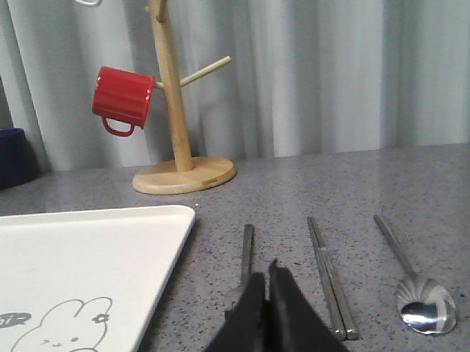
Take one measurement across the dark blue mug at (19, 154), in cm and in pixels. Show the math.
True span ≈ 8.6 cm
Edge pixels: (19, 128), (19, 184)
Span in pixels = 184 - 128 = 56 px
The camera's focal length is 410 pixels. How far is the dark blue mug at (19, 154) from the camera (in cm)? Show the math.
Depth = focal length * true span / span in pixels = 410 * 8.6 / 56 = 63.0 cm
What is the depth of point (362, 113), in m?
0.655
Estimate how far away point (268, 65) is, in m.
0.634
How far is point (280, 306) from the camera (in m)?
0.091
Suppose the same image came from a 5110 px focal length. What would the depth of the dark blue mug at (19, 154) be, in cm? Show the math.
Depth = focal length * true span / span in pixels = 5110 * 8.6 / 56 = 784.8 cm
